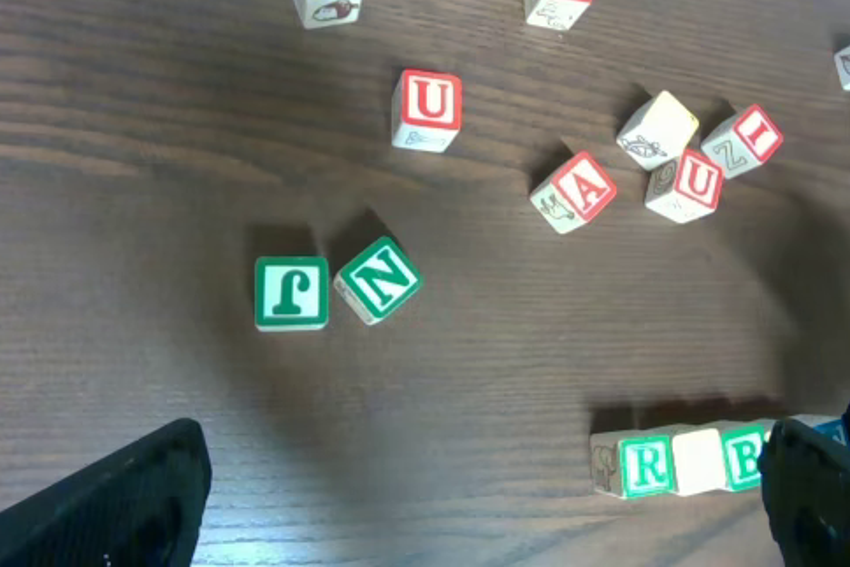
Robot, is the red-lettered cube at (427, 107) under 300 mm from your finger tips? Yes.
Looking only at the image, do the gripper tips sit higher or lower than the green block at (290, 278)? Lower.
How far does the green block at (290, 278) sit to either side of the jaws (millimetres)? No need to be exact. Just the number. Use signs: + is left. +82
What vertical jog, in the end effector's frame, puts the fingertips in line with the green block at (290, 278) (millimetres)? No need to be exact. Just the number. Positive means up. -48
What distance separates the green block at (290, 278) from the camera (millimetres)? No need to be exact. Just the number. 249
